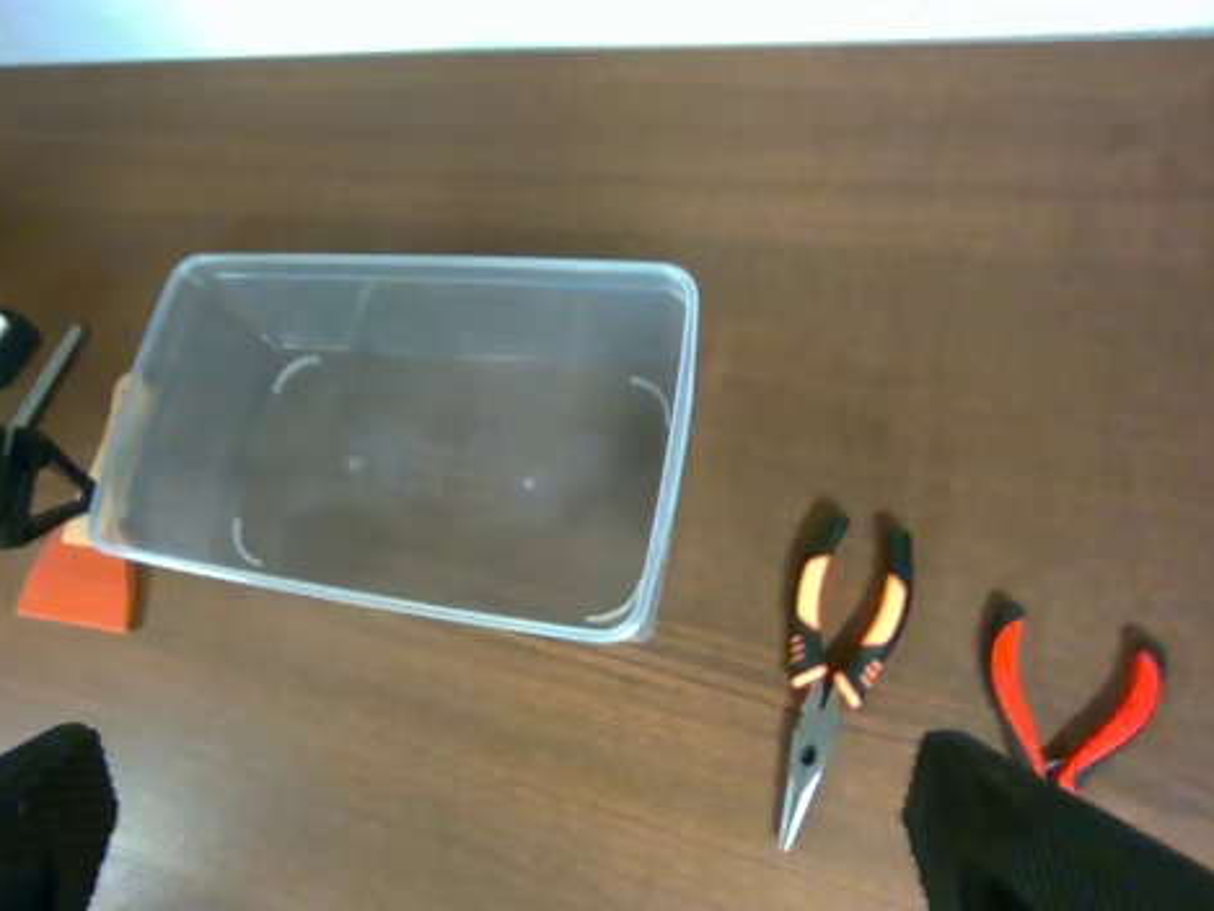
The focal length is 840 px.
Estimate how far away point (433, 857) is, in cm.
45.1
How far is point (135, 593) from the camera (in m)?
0.562
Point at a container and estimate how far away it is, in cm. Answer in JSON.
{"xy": [397, 449], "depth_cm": 54.0}
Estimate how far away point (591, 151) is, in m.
0.574
